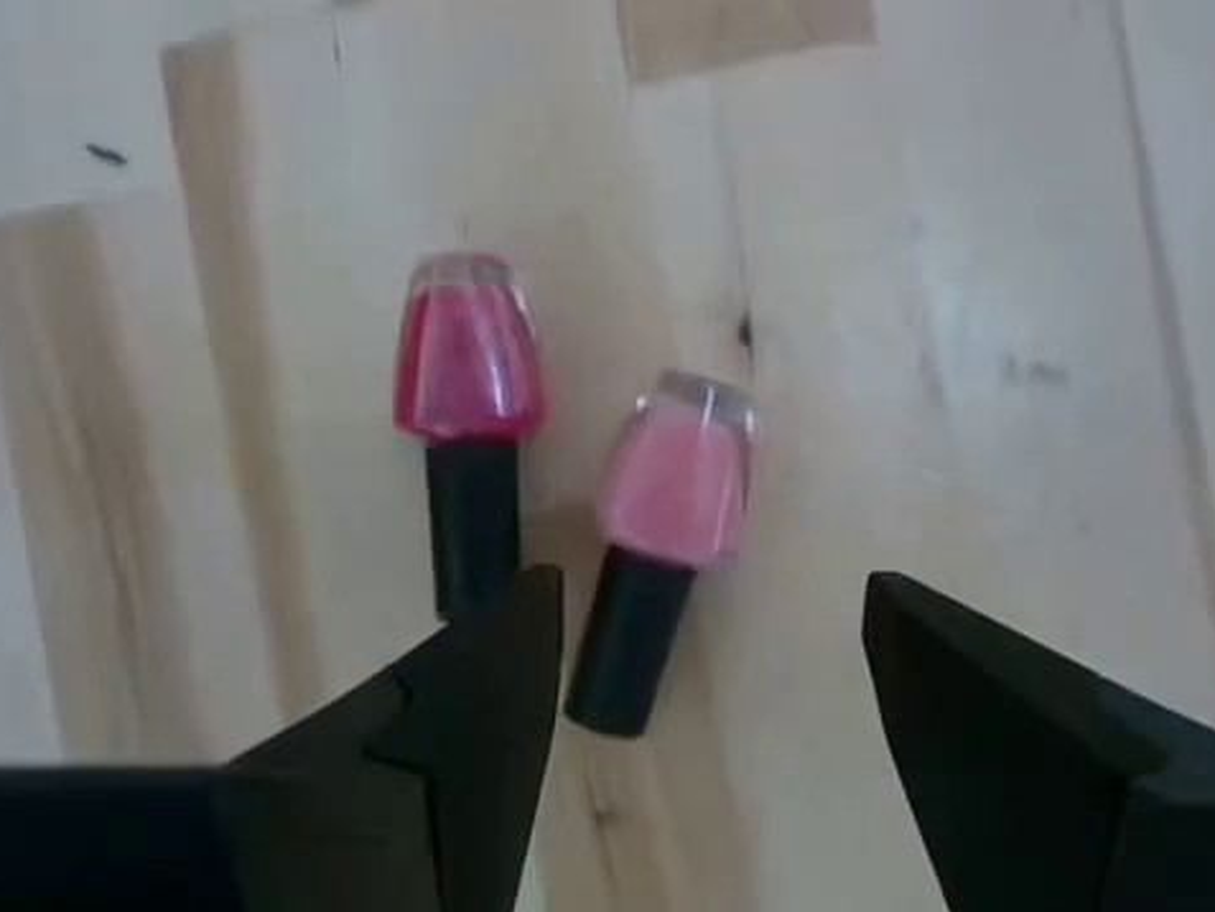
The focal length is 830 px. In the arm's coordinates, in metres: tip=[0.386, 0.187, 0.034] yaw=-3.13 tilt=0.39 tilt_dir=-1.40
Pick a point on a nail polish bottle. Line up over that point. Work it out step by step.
Nail polish bottle: at (673, 498)
Going straight down, the gripper lands at: (707, 570)
Offset right in the image: about -0.006 m
Offset up in the image: about 0.013 m
Image right, in the arm's axes = (cos(yaw), sin(yaw)) = (cos(-3.13), sin(-3.13)) = (-1.000, -0.012)
Image up, in the arm's axes = (-sin(yaw), cos(yaw)) = (0.012, -1.000)
Move = offset right * image right + offset up * image up = -0.006 * (-1.000, -0.012) + 0.013 * (0.012, -1.000) = (0.006, -0.013) m
New position = tip + move = (0.386, 0.187) + (0.006, -0.013) = (0.392, 0.174) m
Length of the move = sqrt(0.006^2 + (-0.013)^2) = 0.014 m
Lined up already (within 0.02 m)? 0.014 < 0.02, so yes
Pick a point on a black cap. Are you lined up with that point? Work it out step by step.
Black cap: at (640, 602)
Going straight down, the gripper lands at: (707, 570)
Offset right in the image: about -0.012 m
Offset up in the image: about -0.006 m
Image right, in the arm's axes = (cos(yaw), sin(yaw)) = (cos(-3.13), sin(-3.13)) = (-1.000, -0.012)
Image up, in the arm's axes = (-sin(yaw), cos(yaw)) = (0.012, -1.000)
Move = offset right * image right + offset up * image up = -0.012 * (-1.000, -0.012) + (-0.006) * (0.012, -1.000) = (0.012, 0.006) m
New position = tip + move = (0.386, 0.187) + (0.012, 0.006) = (0.398, 0.193) m
Length of the move = sqrt(0.012^2 + 0.006^2) = 0.013 m
Lined up (within 0.02 m)? 0.013 < 0.02, so yes
